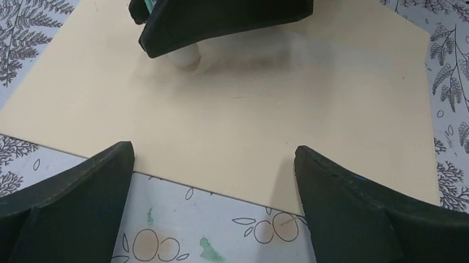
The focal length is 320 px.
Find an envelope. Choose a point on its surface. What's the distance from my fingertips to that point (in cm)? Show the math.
Where the fingertips would meet: pixel (212, 151), depth ~ 14.9 cm
Envelope: pixel (332, 81), depth ~ 18.3 cm
Ahead = object depth - fingertip depth = 18.3 - 14.9 = 3.4 cm
Right of the fingertips ~ 6.9 cm
Down from the fingertips ~ -3.6 cm
Total distance = sqrt(ahead**2 + right**2 + down**2) = sqrt(3.4**2 + 6.9**2 + (-3.6)**2) = 8.5 cm
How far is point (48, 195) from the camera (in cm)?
8.4
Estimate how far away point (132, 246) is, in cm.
13.4
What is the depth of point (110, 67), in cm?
18.1
